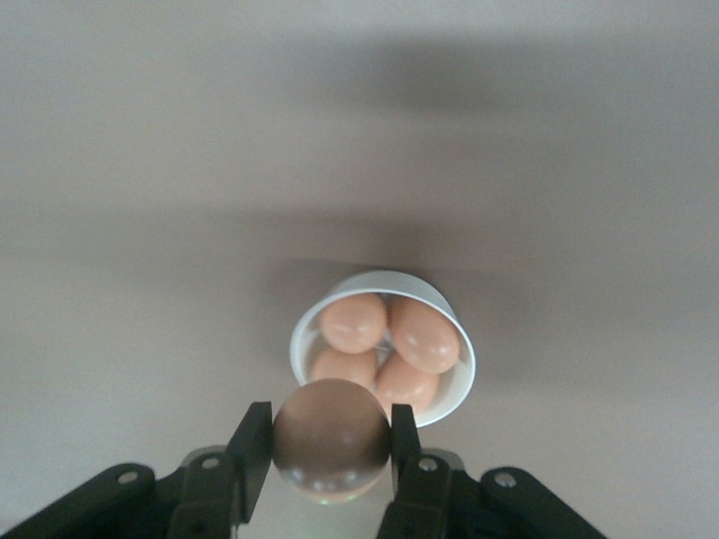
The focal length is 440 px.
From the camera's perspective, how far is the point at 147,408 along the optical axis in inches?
15.86

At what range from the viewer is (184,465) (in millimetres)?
119

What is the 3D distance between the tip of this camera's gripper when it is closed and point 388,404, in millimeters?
133

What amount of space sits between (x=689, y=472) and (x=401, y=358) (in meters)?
0.268

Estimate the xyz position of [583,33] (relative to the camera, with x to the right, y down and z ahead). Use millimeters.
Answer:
(111, -120, 216)

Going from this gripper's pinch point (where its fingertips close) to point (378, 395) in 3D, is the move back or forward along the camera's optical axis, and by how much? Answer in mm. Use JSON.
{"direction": "forward", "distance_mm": 131}

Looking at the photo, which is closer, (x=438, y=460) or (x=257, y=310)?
(x=438, y=460)

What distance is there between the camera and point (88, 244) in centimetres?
32.1

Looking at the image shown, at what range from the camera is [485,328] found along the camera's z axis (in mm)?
310

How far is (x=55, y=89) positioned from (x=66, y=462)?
396 millimetres

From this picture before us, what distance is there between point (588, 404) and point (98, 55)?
16.10 inches

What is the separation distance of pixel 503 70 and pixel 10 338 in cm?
44.9

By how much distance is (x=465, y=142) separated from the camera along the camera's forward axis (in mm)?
249

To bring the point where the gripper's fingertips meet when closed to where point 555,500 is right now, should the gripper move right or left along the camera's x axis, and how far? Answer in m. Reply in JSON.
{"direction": "right", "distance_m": 0.056}

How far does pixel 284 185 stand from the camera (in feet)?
0.911

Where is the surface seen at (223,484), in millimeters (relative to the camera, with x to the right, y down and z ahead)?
(-35, 54, 108)

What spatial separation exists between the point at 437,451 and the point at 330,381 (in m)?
0.049

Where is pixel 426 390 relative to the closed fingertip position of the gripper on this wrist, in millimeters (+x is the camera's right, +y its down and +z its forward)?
(53, 18, 121)

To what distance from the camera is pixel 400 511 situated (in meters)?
0.092

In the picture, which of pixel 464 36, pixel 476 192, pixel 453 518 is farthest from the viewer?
pixel 476 192

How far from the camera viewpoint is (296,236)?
29.4 cm

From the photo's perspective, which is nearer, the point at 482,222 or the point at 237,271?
the point at 482,222

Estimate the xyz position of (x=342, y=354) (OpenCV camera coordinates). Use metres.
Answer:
(-0.013, 0.055, 0.289)

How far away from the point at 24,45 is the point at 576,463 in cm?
49.5

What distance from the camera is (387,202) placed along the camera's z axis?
0.274 metres

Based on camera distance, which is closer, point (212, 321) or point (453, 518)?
point (453, 518)

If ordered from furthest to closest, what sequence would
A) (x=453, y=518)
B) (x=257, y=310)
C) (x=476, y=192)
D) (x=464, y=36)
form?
(x=257, y=310), (x=476, y=192), (x=464, y=36), (x=453, y=518)
